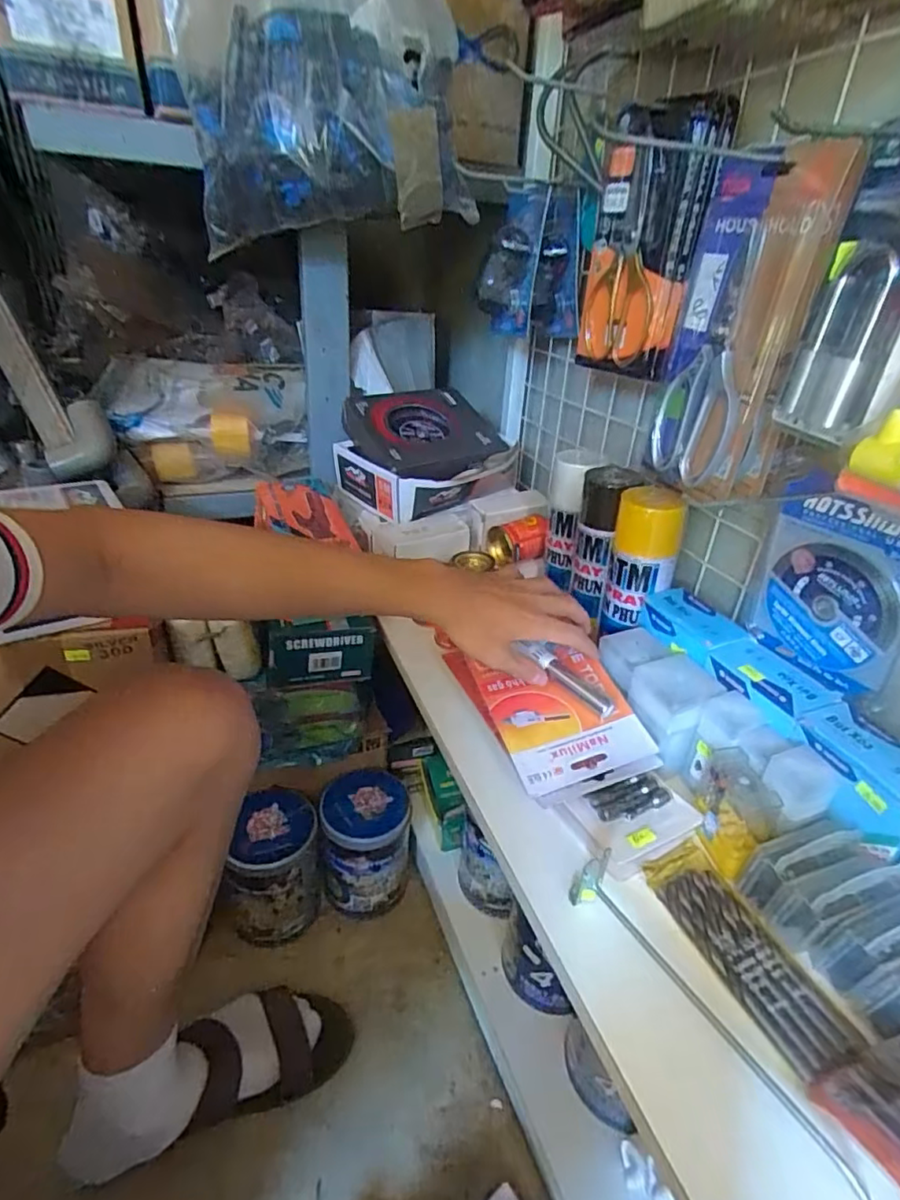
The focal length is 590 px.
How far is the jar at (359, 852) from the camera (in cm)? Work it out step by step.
Edges: (364, 769), (364, 918)
Physical size parallel to the image plane ≈ 20.3 cm
Size in pixels = 918 − 769 = 149 px
Distance from the camera = focal length × physical size ÷ size in pixels = 590 × 20.3 ÷ 149 = 80.4 cm
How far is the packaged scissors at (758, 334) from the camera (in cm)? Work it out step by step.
Edges: (804, 141), (691, 498)
Physical size parallel to the image plane ≈ 32.2 cm
Size in pixels = √((804 − 691)² + (498 − 141)²) = 374 px
Distance from the camera = focal length × physical size ÷ size in pixels = 590 × 32.2 ÷ 374 = 50.8 cm
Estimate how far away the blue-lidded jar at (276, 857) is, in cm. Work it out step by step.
Edges: (271, 787), (271, 946)
Physical size parallel to the image plane ≈ 20.6 cm
Size in pixels = 946 − 787 = 159 px
Distance from the camera = focal length × physical size ÷ size in pixels = 590 × 20.6 ÷ 159 = 76.4 cm
